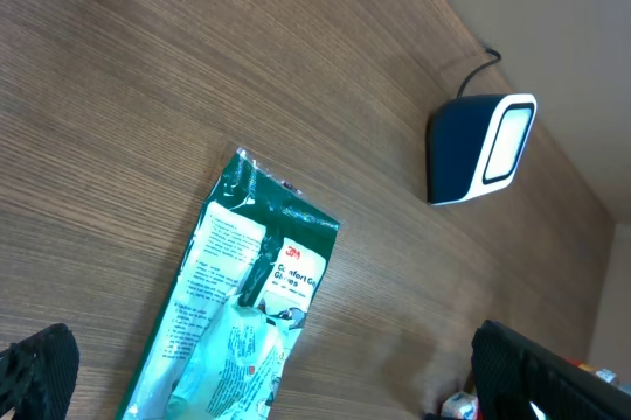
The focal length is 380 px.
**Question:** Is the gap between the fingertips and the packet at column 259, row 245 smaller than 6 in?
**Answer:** no

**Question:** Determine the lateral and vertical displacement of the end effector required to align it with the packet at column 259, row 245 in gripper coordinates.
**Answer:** left by 0.5 in, then down by 3.3 in

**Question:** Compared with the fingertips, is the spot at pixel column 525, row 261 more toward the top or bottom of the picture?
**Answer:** top

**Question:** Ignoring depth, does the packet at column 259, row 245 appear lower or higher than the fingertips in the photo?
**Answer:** higher

